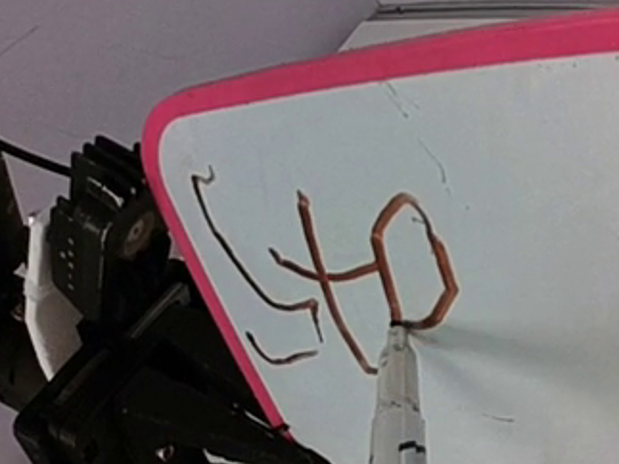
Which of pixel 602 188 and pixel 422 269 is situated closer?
pixel 602 188

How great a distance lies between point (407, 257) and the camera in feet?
0.43

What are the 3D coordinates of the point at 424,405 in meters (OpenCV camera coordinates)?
(0.028, 0.043, 0.158)

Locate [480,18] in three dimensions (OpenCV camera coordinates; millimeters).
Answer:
(169, -218, 631)

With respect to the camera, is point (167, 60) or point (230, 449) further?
point (167, 60)

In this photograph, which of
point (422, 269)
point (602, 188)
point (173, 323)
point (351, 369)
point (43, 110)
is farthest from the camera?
point (43, 110)

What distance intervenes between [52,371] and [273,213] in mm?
120

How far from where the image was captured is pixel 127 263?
19.6 centimetres

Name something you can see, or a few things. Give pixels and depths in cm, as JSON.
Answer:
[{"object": "slim white marker pen", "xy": [395, 453], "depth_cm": 10.8}]

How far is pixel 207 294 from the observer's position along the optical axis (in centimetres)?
19.1

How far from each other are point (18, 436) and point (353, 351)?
0.408 feet

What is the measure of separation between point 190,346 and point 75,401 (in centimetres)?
4.6

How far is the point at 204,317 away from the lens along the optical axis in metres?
0.24

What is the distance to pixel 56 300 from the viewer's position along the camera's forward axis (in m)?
0.21

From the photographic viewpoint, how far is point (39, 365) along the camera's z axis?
0.24m

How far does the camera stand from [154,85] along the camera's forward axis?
631 mm

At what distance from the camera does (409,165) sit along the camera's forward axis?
0.390 feet

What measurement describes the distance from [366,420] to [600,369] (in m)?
0.08
